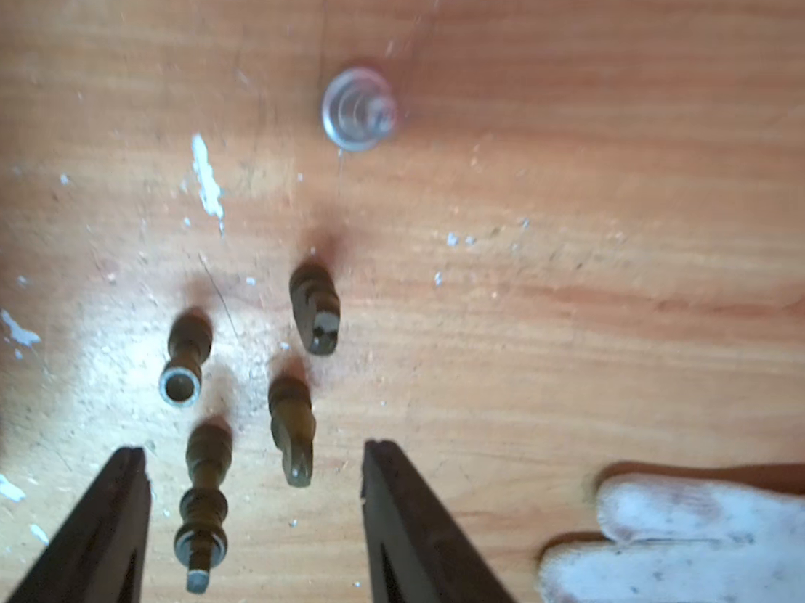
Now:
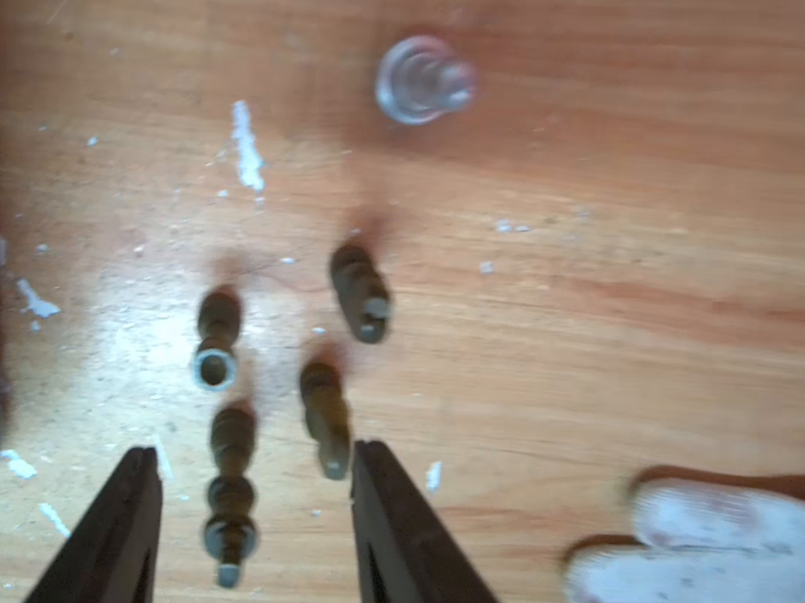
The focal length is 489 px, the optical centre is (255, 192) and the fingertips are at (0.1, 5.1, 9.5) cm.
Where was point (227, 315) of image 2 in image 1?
[197, 336]
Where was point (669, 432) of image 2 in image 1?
[627, 428]
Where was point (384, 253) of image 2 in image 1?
[341, 270]
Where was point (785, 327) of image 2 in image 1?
[728, 322]
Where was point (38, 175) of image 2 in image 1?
[16, 212]
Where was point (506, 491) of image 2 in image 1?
[475, 493]
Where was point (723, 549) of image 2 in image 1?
[689, 541]
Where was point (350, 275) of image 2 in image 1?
[304, 292]
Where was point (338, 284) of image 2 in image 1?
[295, 301]
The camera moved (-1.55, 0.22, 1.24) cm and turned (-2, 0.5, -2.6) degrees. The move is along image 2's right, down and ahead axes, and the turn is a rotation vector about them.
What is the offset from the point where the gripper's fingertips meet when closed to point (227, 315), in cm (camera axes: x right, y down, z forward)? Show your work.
In image 1: (197, 336)
Lens distortion: small
Without the rotation = (197, 336) rotated by (2, -0.5, 2.6) degrees = (187, 315)
Disparity in x = 187 - 227 = -40 px
Pixels from centre = 187 - 255 = -68 px
Depth = (focal length * move right - pixels from centre * move ahead) / disparity = (489 * (-1.55) - (-68) * 1.24) / (-40) = (-757.95 - (-84.32)) / (-40) = -673.63 / (-40) = 16.8 cm
Right of the camera ~ -1.0 cm
Down from the camera ~ 4.0 cm
From the fingertips = (right, down, depth) - fingertips = (-1.0, 4.0, 16.8) - (0.1, 5.1, 9.5) = (-1.1, -1.1, 7.3) cm
If I closed now, would that point be between the fingertips? no
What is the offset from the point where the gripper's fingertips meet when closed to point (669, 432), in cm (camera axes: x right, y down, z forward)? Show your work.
In image 1: (627, 428)
Lens distortion: small
Without the rotation = (627, 428) rotated by (2, -0.5, 2.6) degrees = (604, 422)
Disparity in x = 604 - 669 = -65 px
Pixels from centre = 604 - 255 = 349 px
Depth = (focal length * move right - pixels from centre * move ahead) / disparity = (489 * (-1.55) - 349 * 1.24) / (-65) = (-757.95 - 432.76) / (-65) = -1190.71 / (-65) = 18.3 cm
Right of the camera ~ 15.5 cm
Down from the camera ~ 8.4 cm
From the fingertips = (right, down, depth) - fingertips = (15.5, 8.4, 18.3) - (0.1, 5.1, 9.5) = (15.4, 3.3, 8.8) cm
If I closed now, would that point be between the fingertips? no
